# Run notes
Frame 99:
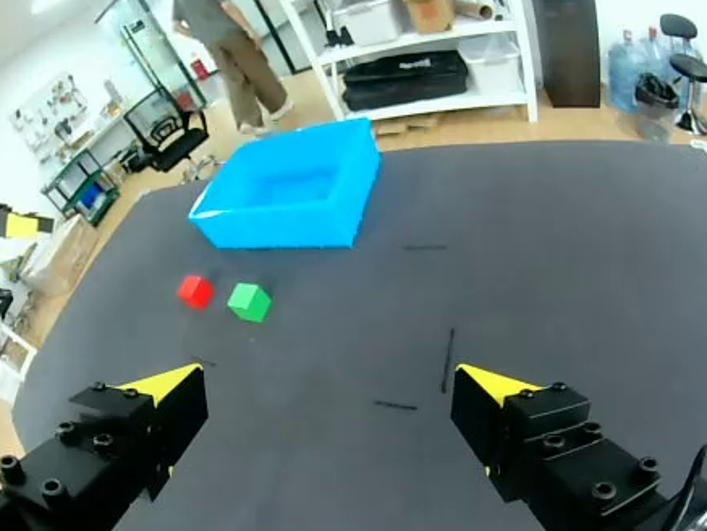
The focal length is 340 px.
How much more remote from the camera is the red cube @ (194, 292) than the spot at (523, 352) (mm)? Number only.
150
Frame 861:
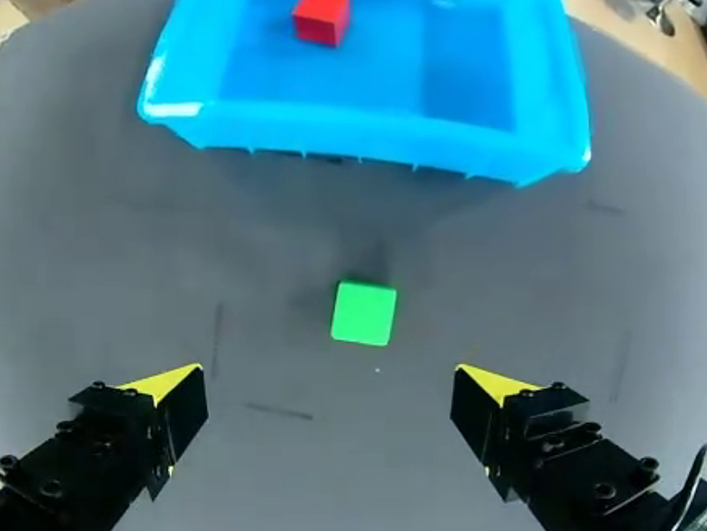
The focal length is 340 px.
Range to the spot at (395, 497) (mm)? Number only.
201
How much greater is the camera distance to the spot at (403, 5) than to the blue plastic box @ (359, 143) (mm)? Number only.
30
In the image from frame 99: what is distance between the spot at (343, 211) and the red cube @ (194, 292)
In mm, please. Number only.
212
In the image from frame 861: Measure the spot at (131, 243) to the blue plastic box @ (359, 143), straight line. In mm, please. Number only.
169
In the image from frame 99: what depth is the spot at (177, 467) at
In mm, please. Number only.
274
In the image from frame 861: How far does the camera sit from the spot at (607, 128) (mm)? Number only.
202
